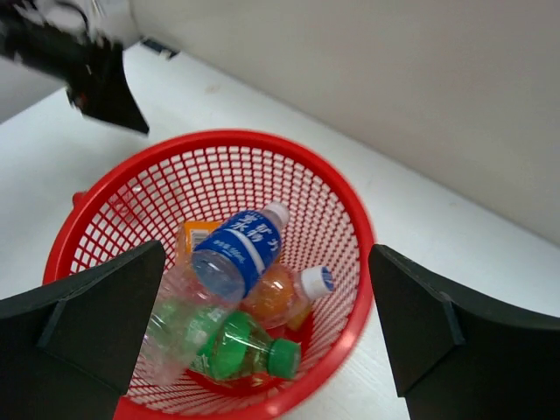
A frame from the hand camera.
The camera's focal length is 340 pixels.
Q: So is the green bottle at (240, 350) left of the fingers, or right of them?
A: Left
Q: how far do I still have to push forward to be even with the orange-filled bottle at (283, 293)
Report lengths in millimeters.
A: 74 mm
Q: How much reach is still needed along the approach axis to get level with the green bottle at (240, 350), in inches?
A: 0.5 in
